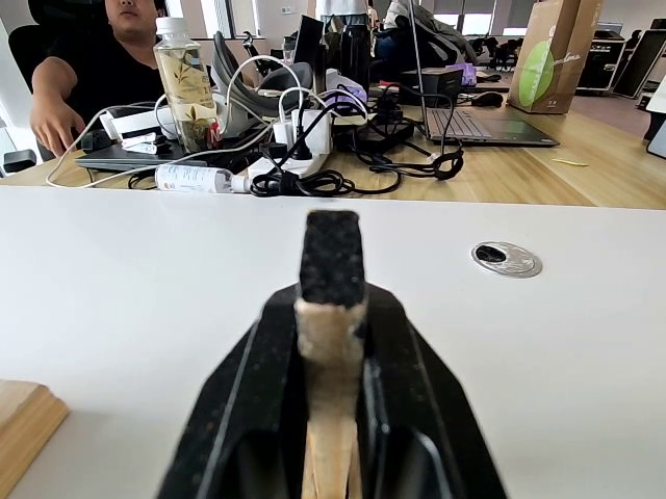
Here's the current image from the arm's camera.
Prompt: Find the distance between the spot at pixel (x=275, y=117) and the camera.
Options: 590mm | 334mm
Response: 590mm

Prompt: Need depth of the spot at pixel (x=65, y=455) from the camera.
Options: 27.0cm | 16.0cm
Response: 16.0cm

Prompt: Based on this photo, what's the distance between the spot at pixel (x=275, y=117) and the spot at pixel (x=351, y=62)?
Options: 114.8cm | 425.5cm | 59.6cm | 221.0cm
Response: 59.6cm

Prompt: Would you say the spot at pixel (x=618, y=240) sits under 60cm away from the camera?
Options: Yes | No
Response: Yes

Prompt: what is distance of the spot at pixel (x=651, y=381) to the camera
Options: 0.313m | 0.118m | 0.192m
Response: 0.192m

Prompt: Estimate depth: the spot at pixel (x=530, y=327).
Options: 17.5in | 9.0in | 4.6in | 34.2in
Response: 9.0in

